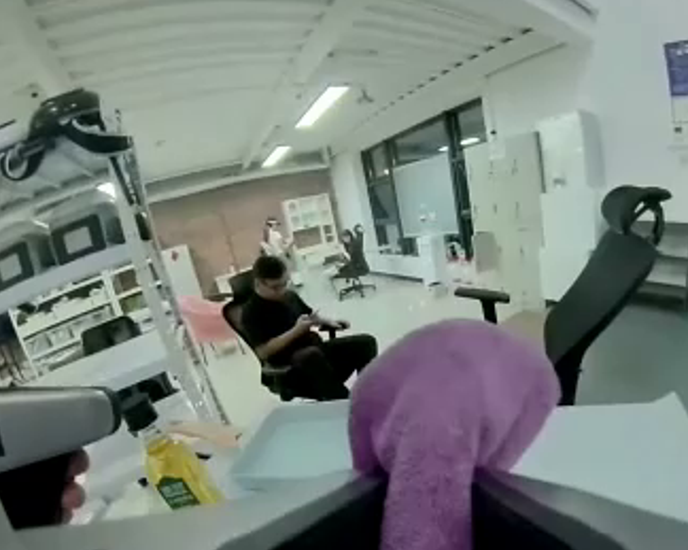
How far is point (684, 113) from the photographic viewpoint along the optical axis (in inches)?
56.99

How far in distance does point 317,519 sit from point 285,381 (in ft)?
5.871

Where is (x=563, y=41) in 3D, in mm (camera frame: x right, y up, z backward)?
(1741, 2134, -2075)

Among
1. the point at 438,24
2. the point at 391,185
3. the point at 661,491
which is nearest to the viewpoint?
the point at 661,491

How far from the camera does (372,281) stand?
235.81 inches

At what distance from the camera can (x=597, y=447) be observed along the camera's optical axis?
265 mm

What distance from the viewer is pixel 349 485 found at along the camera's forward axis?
79 millimetres

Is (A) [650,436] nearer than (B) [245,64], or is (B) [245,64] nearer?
(A) [650,436]

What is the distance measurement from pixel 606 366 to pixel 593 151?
185.5cm

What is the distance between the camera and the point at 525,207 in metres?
2.655

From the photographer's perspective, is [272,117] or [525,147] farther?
[272,117]

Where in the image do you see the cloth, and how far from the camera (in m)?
(440, 404), 0.085 m

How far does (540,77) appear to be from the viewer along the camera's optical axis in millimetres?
2512

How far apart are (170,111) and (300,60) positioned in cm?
151.9

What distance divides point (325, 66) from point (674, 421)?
3.735 m

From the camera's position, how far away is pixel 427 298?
420.3 centimetres

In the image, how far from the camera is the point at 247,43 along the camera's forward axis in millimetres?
2414

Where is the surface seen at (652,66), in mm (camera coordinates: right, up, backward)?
(2251, 1781, -1571)
